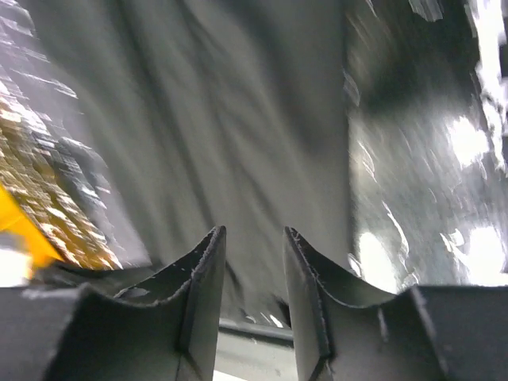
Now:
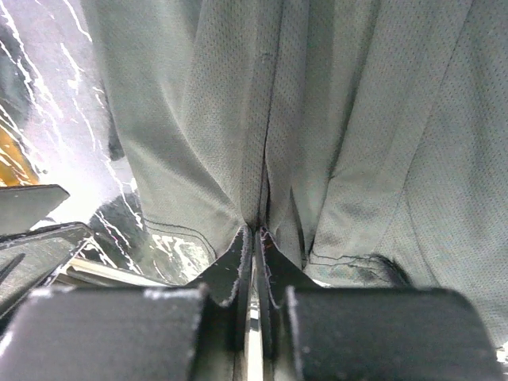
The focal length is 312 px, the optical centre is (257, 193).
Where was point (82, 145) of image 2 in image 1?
[118, 223]
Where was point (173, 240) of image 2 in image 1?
hidden
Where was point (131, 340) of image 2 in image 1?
on the gripper
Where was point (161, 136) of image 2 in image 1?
[152, 214]
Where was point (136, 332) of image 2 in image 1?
on the gripper
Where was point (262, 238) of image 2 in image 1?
moved
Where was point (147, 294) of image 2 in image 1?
on the gripper
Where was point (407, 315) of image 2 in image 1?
on the gripper
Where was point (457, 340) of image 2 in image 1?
on the gripper
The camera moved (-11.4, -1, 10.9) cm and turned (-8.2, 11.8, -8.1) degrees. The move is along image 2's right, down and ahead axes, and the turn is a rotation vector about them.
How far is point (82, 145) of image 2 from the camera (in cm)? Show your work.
Same point in image 1: (118, 223)
Lens distortion: small
Without the rotation = (118, 223) rotated by (8.2, -11.8, 8.1) degrees = (32, 152)
Disparity in x = 32 − 82 = -50 px
Pixels from centre = 32 − 257 = -225 px
Depth = (focal length × move right − pixels from centre × move ahead) / disparity = (312 × (-11.4) − (-225) × 10.9) / (-50) = (-3556.8 − (-2452.5)) / (-50) = -1104.3 / (-50) = 22.1 cm
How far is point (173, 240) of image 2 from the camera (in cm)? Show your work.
Same point in image 1: hidden, so can't triangulate
Estimated depth ≈ 25.5 cm
